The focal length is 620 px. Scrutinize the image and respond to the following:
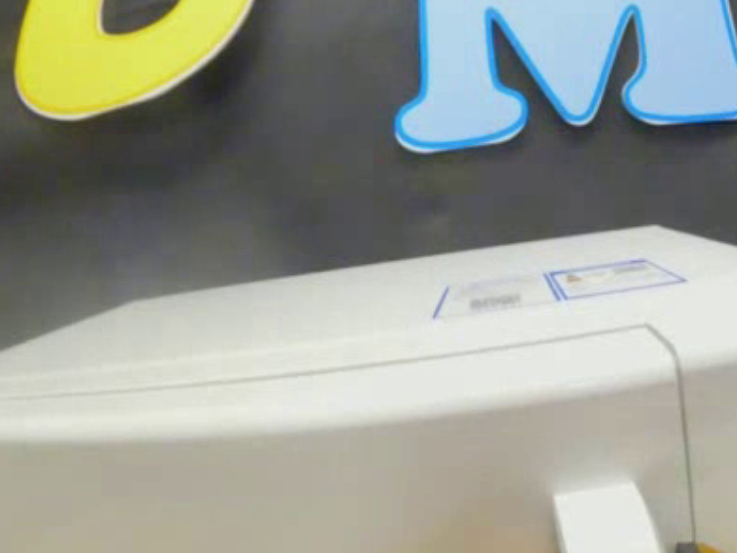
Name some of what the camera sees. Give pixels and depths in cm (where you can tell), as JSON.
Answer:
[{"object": "microwave oven", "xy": [389, 440], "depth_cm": 13.8}, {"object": "paper sticker", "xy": [562, 282]}]

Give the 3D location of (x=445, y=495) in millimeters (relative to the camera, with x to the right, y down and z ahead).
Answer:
(15, 60, 138)

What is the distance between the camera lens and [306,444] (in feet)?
0.467

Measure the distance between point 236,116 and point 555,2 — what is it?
0.325 metres

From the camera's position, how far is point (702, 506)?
12.7 centimetres

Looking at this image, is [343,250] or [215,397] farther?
[343,250]

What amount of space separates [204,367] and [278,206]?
0.381 m

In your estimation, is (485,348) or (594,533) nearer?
(594,533)

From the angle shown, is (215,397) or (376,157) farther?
(376,157)

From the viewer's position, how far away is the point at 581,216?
527mm

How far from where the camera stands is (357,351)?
0.176 m

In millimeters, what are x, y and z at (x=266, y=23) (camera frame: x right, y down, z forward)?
(-122, -272, 549)

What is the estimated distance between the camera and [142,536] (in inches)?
6.47

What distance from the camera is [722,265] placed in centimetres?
20.2

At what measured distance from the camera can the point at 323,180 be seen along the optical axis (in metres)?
0.552

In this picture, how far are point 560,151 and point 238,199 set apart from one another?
30.6cm

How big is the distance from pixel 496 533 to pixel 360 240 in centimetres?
43.3

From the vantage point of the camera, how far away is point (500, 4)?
0.515 metres
